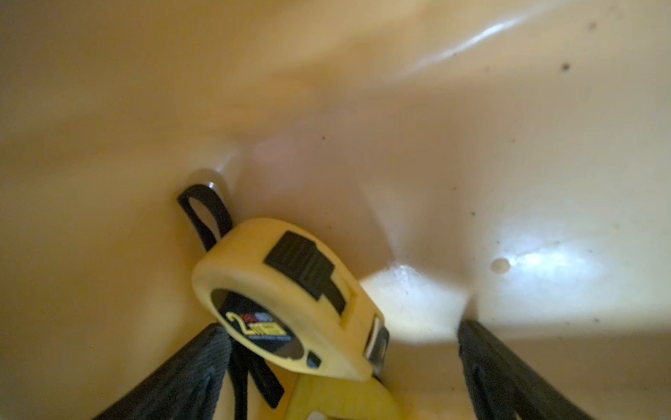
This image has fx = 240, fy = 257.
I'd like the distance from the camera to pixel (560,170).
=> about 66 millimetres
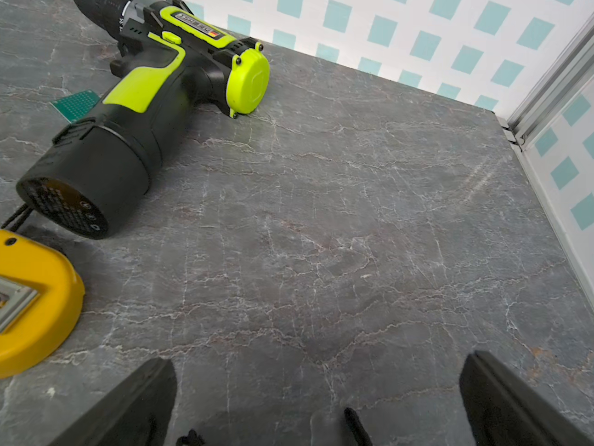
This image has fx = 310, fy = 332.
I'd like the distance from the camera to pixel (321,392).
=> about 170 millimetres
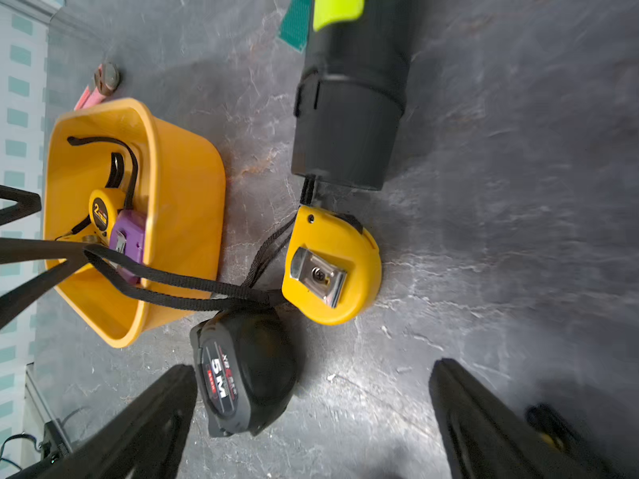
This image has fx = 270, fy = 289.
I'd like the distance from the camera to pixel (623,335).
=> about 102 millimetres
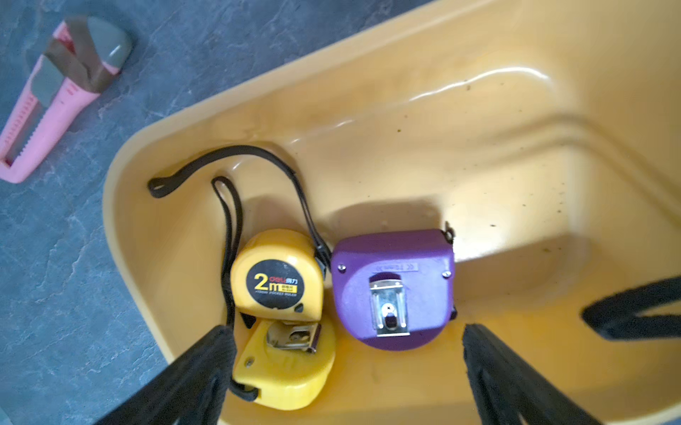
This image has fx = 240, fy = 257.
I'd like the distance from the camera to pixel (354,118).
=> about 141 millimetres
